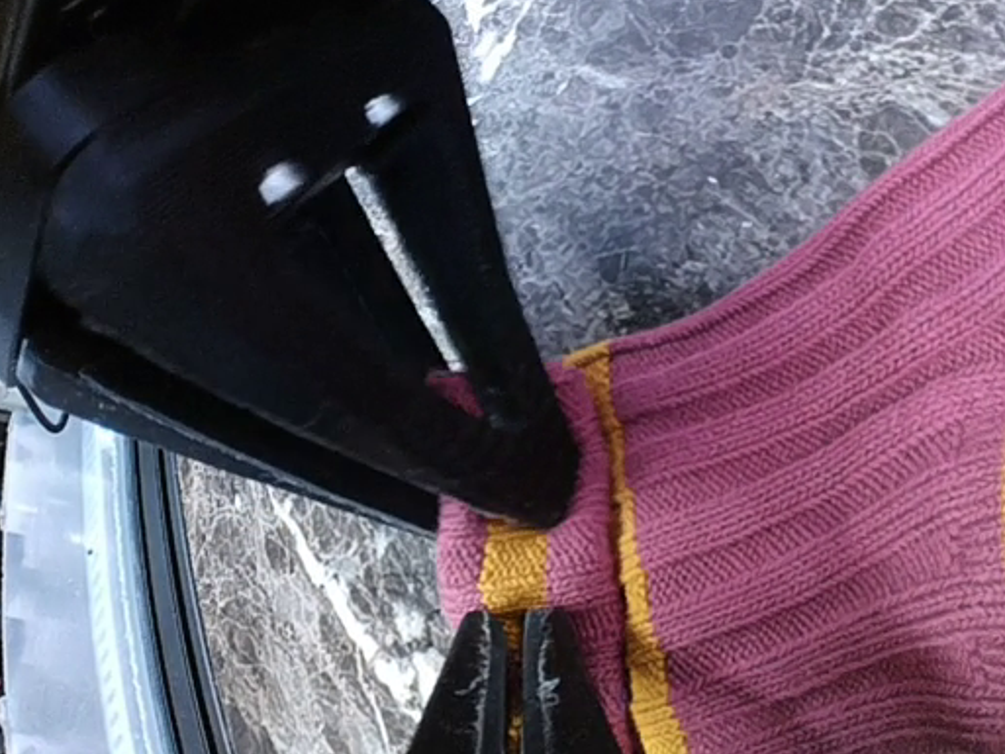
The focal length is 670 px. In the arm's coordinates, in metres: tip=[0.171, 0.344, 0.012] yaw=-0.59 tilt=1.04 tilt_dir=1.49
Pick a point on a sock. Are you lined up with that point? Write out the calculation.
Sock: at (859, 533)
Where the gripper would land if lowered straight down: (515, 641)
Offset right in the picture ≈ 0.051 m
Offset up in the picture ≈ 0.012 m
Picture right, in the arm's axes = (cos(yaw), sin(yaw)) = (cos(-0.59), sin(-0.59)) = (0.831, -0.556)
Picture up, in the arm's axes = (-sin(yaw), cos(yaw)) = (0.556, 0.831)
Move = offset right × picture right + offset up × picture up = 0.051 × (0.831, -0.556) + 0.012 × (0.556, 0.831) = (0.049, -0.018) m
New position = tip + move = (0.171, 0.344) + (0.049, -0.018) = (0.220, 0.326) m
Distance to move = √(0.049² + (-0.018)²) = 0.052 m
Lined up (within 0.02 m)? 0.052 ≥ 0.02, so no
